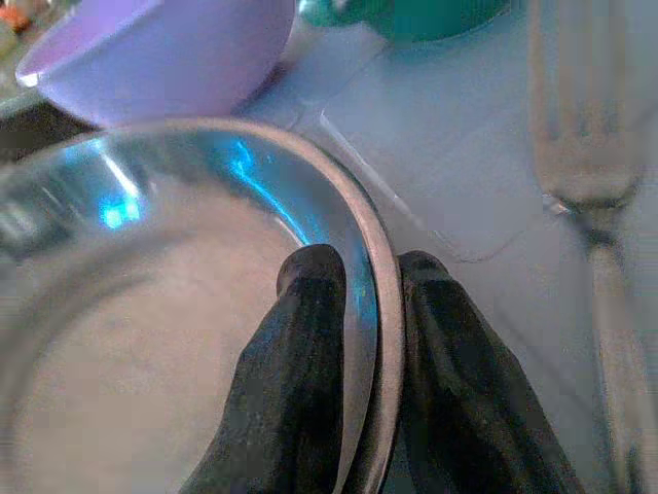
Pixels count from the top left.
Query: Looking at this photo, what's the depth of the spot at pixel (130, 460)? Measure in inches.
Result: Maybe 4.4 inches.
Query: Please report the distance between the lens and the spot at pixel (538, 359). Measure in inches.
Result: 3.2 inches, roughly.
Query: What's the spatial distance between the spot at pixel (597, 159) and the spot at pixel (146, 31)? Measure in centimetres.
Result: Around 14.5 centimetres, point to point.
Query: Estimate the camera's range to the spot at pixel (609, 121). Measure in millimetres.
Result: Roughly 106 millimetres from the viewpoint.
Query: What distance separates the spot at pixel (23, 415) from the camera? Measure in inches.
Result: That's 5.2 inches.
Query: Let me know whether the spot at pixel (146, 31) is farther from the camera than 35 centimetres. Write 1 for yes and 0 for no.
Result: 0
